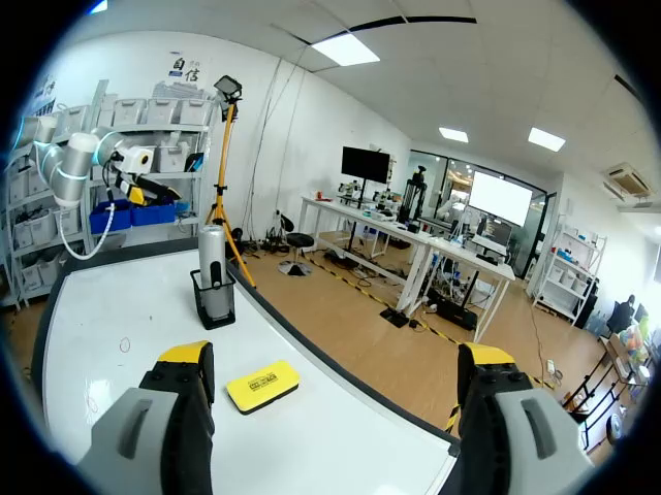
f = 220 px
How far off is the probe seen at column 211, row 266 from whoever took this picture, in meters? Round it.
0.33 meters

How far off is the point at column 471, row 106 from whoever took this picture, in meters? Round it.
2.20 meters

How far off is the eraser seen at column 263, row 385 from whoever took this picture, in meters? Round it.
0.26 meters

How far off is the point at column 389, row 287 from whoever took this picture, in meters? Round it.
2.40 meters

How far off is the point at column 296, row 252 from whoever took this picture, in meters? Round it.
2.52 meters

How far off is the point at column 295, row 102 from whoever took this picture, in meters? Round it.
2.42 meters

